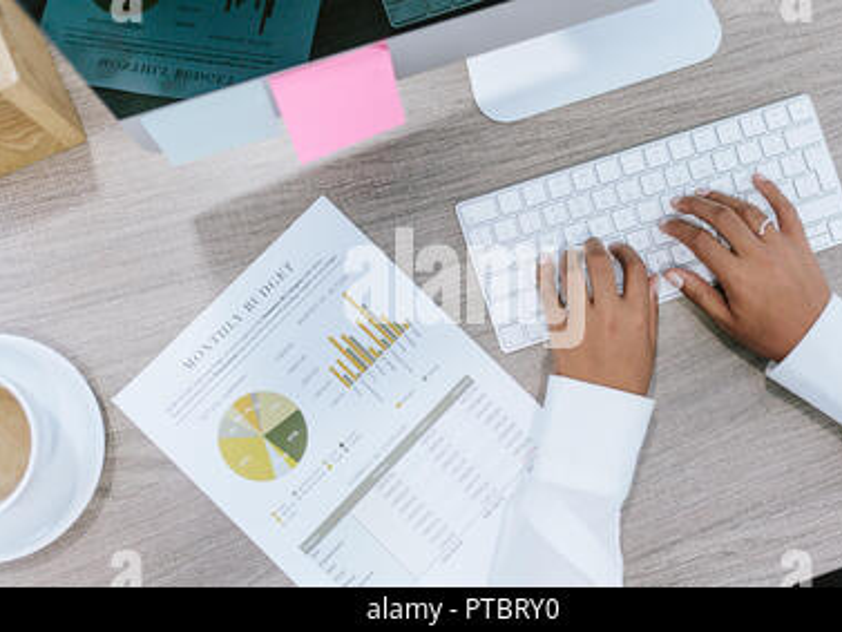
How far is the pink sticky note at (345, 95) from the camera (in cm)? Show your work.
Opposite edges: (281, 120), (397, 83)
True size: about 8.7 cm
Size in the image = sqrt((397 - 281)^2 + (120 - 83)^2) = 122 px
Focal length: about 740 px
Distance = focal length * true size / size in the image = 740 * 8.7 / 122 = 52.8 cm
